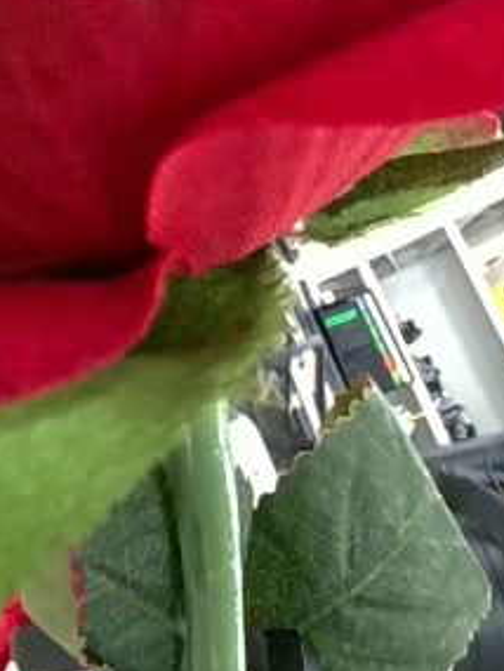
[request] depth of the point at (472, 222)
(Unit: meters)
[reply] 5.697m
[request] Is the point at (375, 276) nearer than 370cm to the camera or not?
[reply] no
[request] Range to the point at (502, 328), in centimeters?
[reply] 545.1cm
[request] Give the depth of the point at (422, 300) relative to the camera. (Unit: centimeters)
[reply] 554.3cm
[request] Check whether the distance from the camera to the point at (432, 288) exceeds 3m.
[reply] yes
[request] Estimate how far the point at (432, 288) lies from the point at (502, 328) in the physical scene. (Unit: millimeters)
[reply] 460mm
